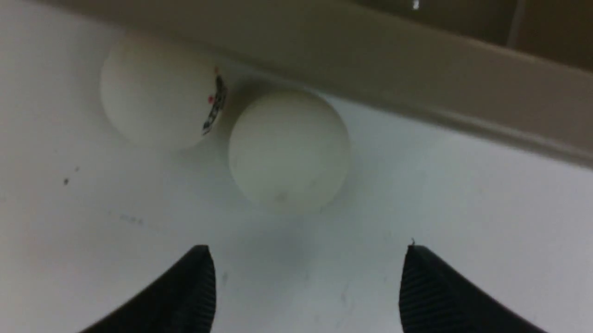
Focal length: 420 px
pixel x=306, y=130 distance from viewpoint: 4.8 inches
pixel x=326, y=267 z distance from camera: 5.9 inches
the tabletop at x=92, y=231 vs pixel x=146, y=293 closest: Pixel x=146, y=293
